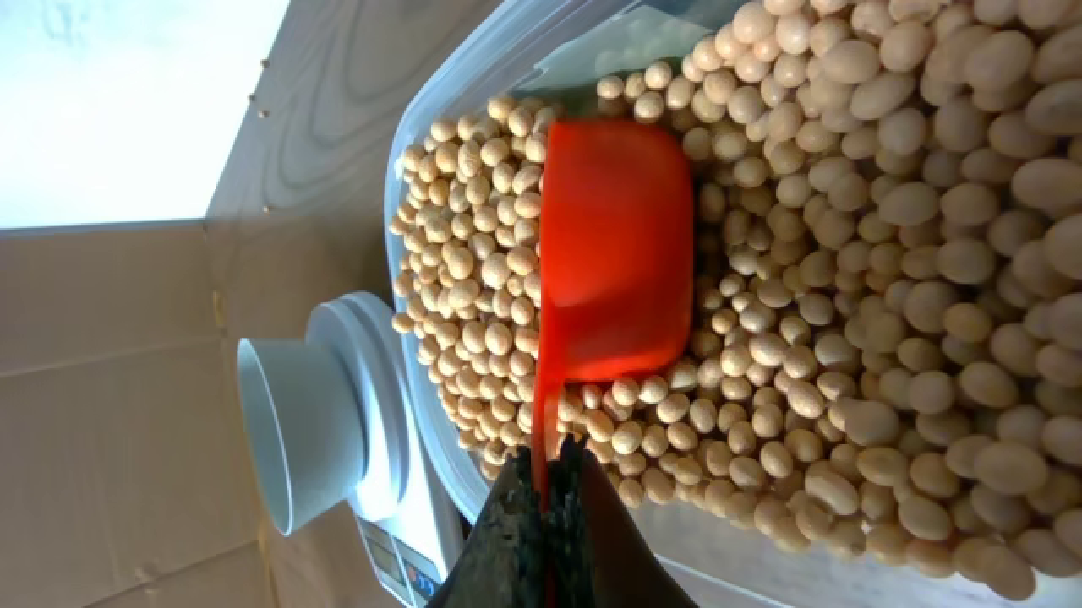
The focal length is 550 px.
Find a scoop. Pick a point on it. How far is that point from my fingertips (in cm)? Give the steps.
Where the fingertips would meet: pixel (534, 502), depth: about 9.5 cm
Scoop: pixel (617, 254), depth: about 10.2 cm
Forward = object depth - fingertip depth = 10.2 - 9.5 = 0.7 cm
Right of the fingertips: about 1.5 cm
Down from the fingertips: about -4.4 cm
Straight-line distance = sqrt(forward^2 + right^2 + down^2) = sqrt(0.7^2 + 1.5^2 + (-4.4)^2) = 4.7 cm
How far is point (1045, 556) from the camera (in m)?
0.066
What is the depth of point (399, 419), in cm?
30.4
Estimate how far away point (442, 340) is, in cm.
14.8
